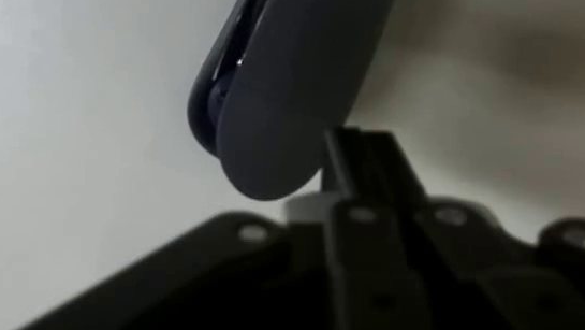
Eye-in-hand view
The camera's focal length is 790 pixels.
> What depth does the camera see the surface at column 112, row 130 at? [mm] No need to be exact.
274 millimeters
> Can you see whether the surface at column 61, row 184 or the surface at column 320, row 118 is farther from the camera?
the surface at column 61, row 184
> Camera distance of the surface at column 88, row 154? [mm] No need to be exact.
276 millimeters
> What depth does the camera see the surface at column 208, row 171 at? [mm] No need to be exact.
286 millimeters
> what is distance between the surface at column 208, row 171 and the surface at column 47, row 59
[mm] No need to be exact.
70 millimeters
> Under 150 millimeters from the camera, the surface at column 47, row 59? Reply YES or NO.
NO
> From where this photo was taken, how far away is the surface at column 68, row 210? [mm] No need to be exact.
283 millimeters
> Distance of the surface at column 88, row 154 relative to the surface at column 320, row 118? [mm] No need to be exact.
96 millimeters
